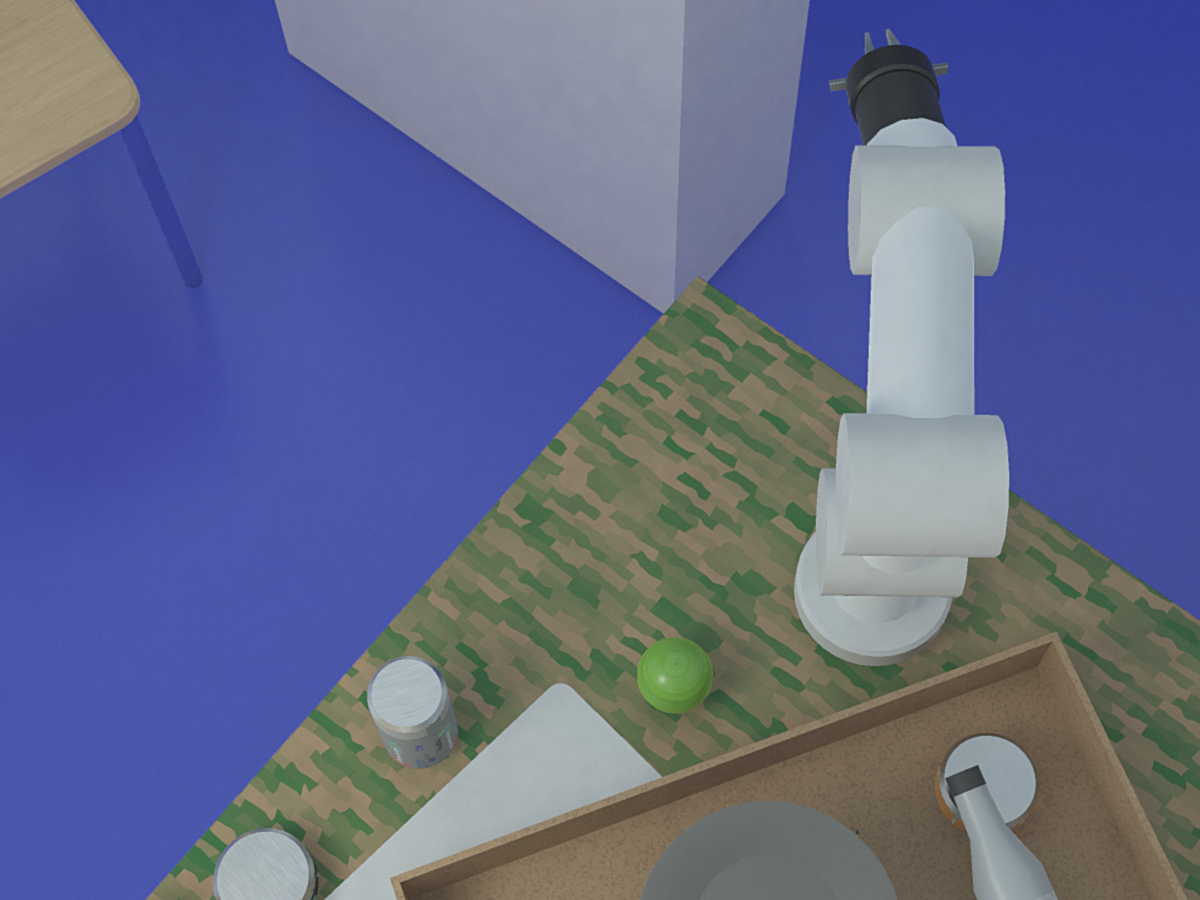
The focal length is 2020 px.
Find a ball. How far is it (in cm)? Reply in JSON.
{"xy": [675, 675], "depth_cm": 173.1}
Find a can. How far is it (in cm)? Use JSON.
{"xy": [413, 712], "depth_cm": 166.2}
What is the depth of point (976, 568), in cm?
183.5
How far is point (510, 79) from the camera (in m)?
2.64
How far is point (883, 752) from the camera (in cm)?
176.2
